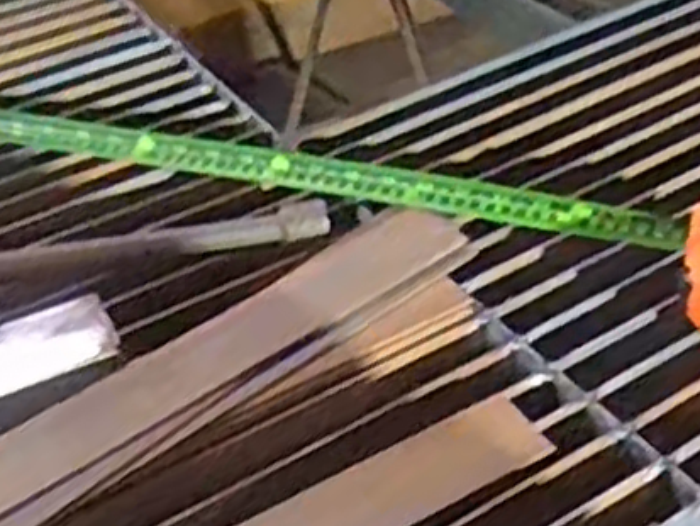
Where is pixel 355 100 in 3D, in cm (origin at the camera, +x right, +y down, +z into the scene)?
(1.2, -38.8, 266.8)

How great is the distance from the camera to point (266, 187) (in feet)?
2.493

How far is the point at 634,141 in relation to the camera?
95.5cm

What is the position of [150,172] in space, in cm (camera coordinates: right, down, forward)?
(-14.3, -6.5, 79.0)

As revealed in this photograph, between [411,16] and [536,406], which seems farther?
[411,16]

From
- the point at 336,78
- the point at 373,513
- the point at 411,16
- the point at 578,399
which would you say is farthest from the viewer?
the point at 336,78

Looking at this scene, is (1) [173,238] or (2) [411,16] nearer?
(1) [173,238]

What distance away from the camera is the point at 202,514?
54.5 cm

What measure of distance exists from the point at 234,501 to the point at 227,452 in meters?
0.025

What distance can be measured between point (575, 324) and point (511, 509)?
14.9cm

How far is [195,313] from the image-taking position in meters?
0.691

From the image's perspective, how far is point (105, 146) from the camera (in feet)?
2.594

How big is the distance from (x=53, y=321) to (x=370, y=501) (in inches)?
8.53

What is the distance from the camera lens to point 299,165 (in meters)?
0.748

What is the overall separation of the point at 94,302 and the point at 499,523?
0.863ft

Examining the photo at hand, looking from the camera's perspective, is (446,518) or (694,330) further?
(694,330)

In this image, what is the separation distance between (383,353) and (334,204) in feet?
0.534

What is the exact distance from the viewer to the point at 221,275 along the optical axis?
0.695m

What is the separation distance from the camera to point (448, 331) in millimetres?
649

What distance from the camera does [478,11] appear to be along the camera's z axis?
1.853 meters

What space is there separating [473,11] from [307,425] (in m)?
1.391

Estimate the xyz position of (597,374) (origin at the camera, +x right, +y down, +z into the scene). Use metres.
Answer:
(0.142, 0.064, 0.637)

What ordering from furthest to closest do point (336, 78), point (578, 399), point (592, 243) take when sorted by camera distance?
1. point (336, 78)
2. point (592, 243)
3. point (578, 399)
